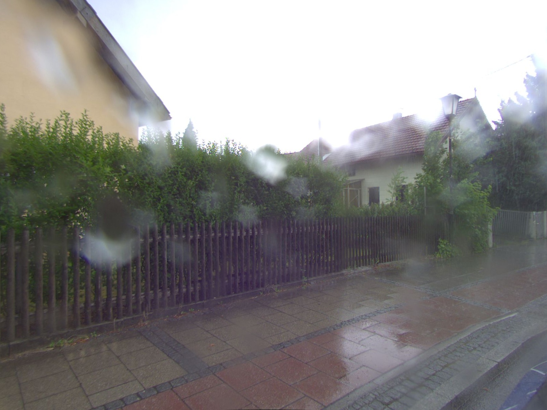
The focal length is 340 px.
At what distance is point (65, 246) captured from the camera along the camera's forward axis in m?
3.38

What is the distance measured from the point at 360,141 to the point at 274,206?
19401mm

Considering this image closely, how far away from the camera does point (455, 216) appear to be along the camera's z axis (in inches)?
363

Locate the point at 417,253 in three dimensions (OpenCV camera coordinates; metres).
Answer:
(3.50, 1.13, 8.30)

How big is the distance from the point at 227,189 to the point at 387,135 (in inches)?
759

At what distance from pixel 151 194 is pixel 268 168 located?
1927 millimetres

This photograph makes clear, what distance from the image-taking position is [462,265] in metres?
9.40

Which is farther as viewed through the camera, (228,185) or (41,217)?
(228,185)

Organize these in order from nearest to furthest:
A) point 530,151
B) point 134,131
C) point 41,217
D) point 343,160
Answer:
1. point 41,217
2. point 134,131
3. point 530,151
4. point 343,160

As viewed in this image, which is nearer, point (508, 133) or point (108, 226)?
point (108, 226)

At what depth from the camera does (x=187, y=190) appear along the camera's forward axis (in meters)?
4.47

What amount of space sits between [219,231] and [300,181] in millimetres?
1978

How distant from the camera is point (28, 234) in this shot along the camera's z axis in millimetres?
3198

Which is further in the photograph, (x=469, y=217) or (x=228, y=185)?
(x=469, y=217)

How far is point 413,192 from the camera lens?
33.5 feet

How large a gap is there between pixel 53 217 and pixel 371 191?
1930 cm

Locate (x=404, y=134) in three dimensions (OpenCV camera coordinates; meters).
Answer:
(7.91, -4.13, 20.65)

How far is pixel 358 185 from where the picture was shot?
21201 mm

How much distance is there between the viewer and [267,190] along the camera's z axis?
18.5 ft

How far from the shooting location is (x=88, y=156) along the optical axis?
3.74 meters

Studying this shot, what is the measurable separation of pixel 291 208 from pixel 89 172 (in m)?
3.24

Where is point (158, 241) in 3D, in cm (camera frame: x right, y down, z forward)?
(-138, 42, 406)

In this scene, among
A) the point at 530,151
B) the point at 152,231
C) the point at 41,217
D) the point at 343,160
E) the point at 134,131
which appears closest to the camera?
the point at 41,217
